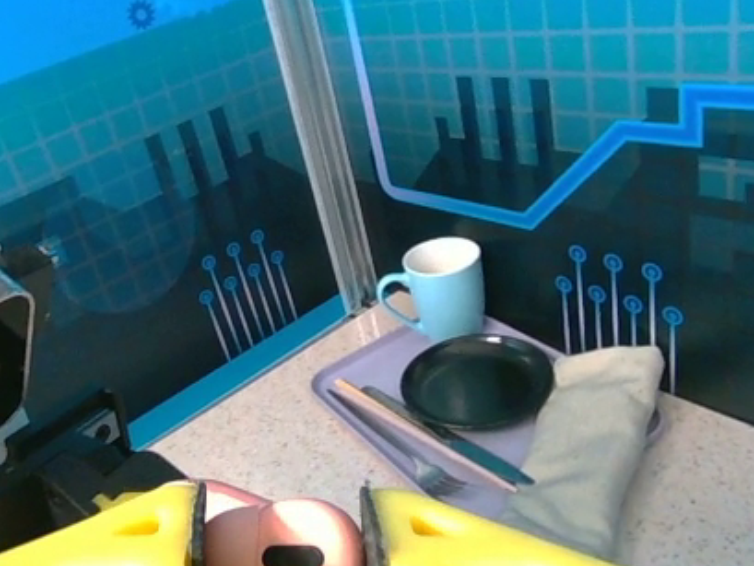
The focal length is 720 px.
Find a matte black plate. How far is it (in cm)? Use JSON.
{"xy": [483, 380], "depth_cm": 73.5}
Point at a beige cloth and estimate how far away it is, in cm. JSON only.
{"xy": [594, 417], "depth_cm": 62.2}
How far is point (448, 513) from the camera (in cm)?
8.0
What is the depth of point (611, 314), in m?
0.69
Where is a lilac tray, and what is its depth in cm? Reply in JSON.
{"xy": [377, 365], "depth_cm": 81.4}
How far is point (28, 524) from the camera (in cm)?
18.0
